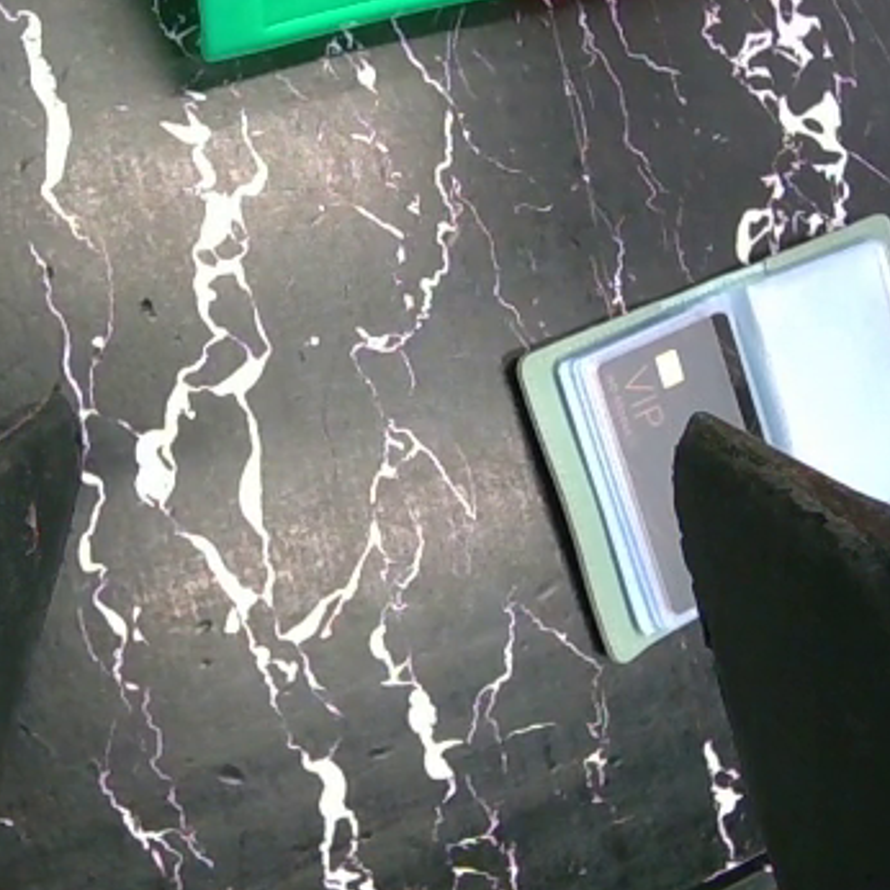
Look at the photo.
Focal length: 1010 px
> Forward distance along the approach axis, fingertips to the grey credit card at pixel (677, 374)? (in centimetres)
11.0 centimetres from the fingertips.
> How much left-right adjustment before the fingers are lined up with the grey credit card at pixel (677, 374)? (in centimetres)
9.6 centimetres to the right to line up with the grey credit card at pixel (677, 374).
